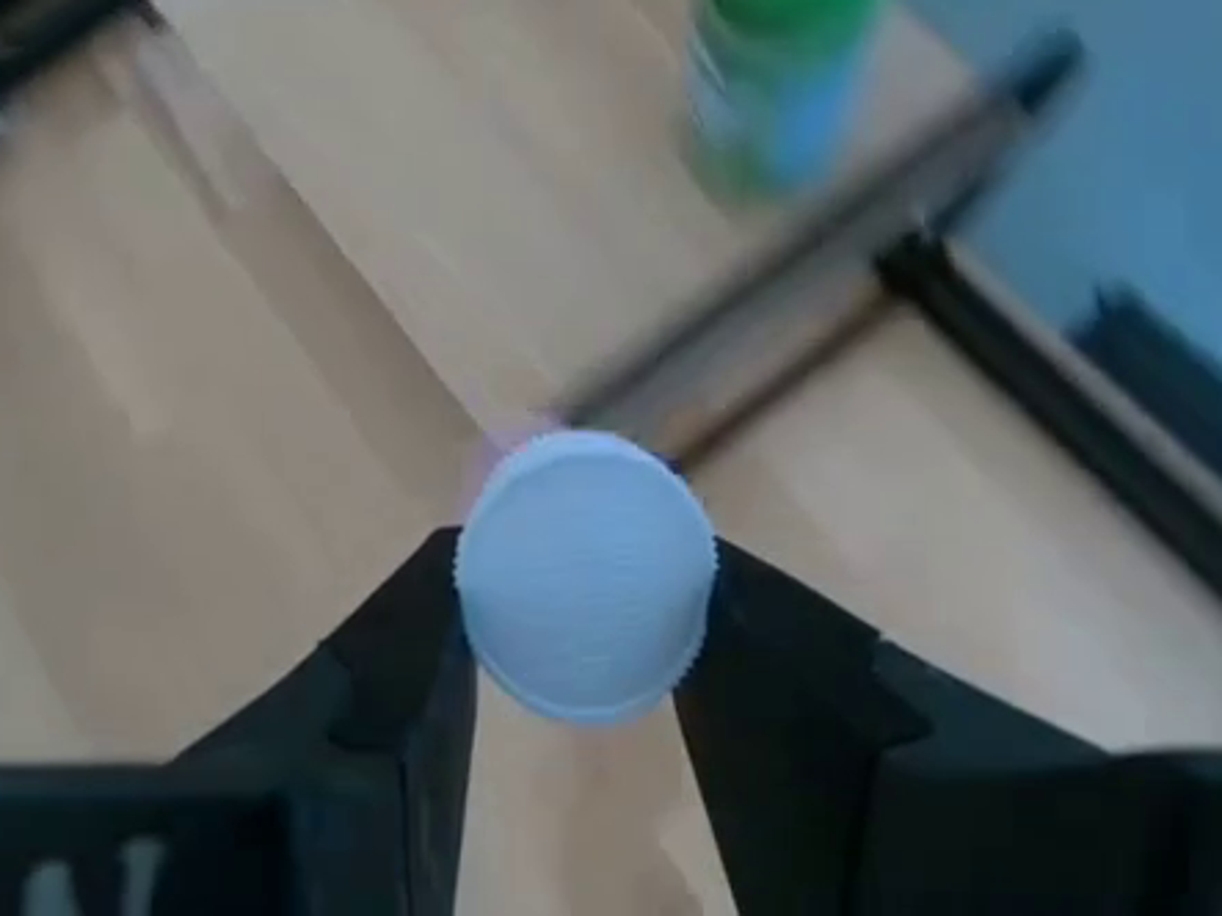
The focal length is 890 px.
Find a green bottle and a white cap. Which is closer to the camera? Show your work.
Green bottle: at (787, 37), depth ≈ 20.9 cm
White cap: at (497, 586), depth ≈ 8.7 cm
Compare the depths: 8.7 < 20.9
Closer to the camera: white cap
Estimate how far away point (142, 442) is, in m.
0.454
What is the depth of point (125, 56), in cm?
52.9
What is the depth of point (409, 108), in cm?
31.0
